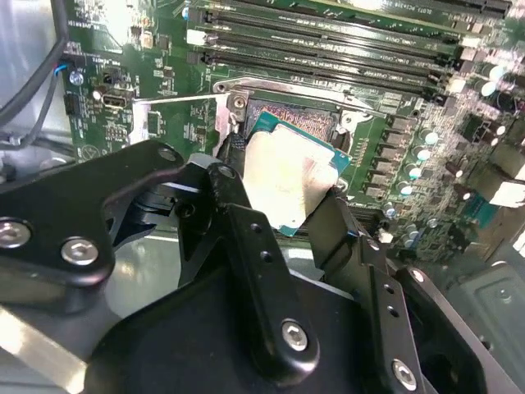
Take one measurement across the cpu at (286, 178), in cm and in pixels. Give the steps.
Real size ~ 4.0 cm
Opposite edges: (245, 156), (322, 198)
Size in pixels = sqrt((322 - 245)**2 + (198 - 156)**2) = 88 px
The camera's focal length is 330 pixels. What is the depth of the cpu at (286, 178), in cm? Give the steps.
Distance = focal length * real size / size in pixels = 330 * 4.0 / 88 = 15.0 cm
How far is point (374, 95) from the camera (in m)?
0.203
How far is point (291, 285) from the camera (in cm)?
7.3
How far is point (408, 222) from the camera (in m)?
0.257
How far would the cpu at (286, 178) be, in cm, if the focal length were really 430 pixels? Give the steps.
Distance = focal length * real size / size in pixels = 430 * 4.0 / 88 = 19.5 cm
